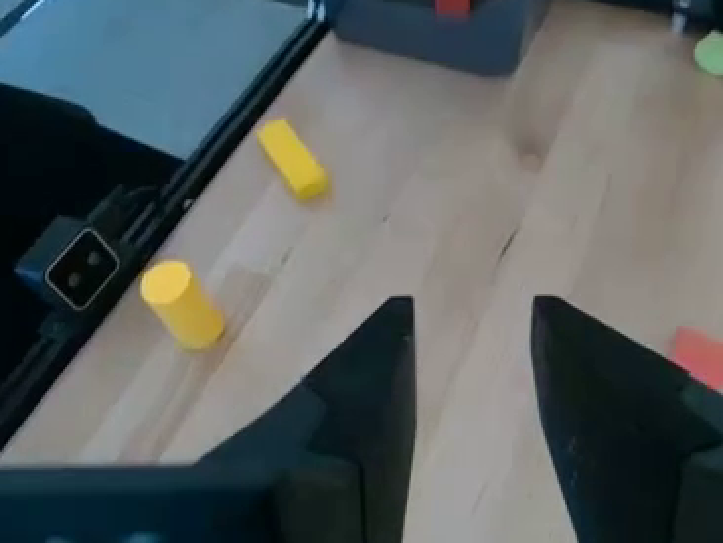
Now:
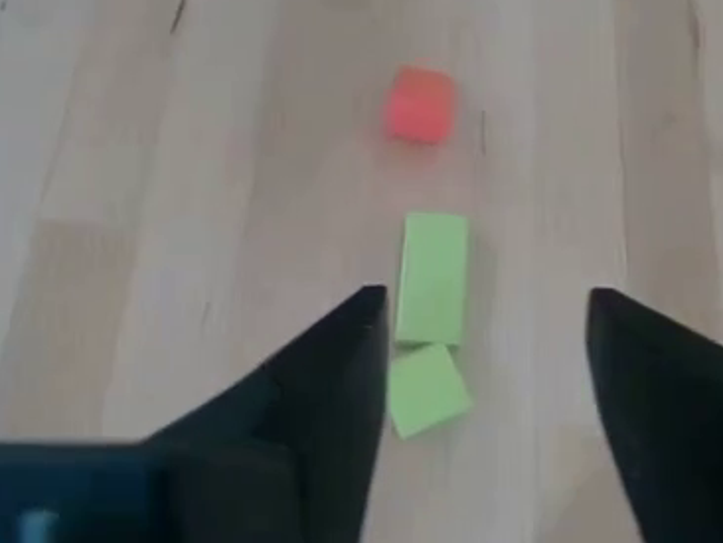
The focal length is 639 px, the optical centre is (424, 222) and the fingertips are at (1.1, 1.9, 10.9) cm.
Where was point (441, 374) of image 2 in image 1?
out of view
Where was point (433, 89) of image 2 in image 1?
[709, 353]
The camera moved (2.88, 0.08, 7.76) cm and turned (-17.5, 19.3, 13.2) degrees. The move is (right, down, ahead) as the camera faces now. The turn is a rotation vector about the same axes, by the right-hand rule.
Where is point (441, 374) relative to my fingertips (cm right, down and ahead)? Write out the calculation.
In image 1: out of view, so can't triangulate
Estimated depth ≈ 27.3 cm
Right of the camera = (x − centre x) × depth / focal length = (441 − 424) × 27.3 / 639 = 0.7 cm
Down from the camera = (y − centre y) × depth / focal length = (374 − 222) × 27.3 / 639 = 6.5 cm
From the fingertips = (right, down, depth) − fingertips = (0.7, 6.5, 27.3) − (1.1, 1.9, 10.9) = (-0.4, 4.6, 16.4) cm
Is that point where the fingertips would close? no
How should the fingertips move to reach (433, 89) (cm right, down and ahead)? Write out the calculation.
In image 1: (709, 353)
Lens distortion: too large to triangulate
Estimated depth ≈ 32.8 cm
Right of the camera = (x − centre x) × depth / focal length = (433 − 424) × 32.8 / 639 = 0.5 cm
Down from the camera = (y − centre y) × depth / focal length = (89 − 222) × 32.8 / 639 = -6.8 cm
From the fingertips = (right, down, depth) − fingertips = (0.5, -6.8, 32.8) − (1.1, 1.9, 10.9) = (-0.6, -8.7, 21.9) cm
Is that point where the fingertips would close? no
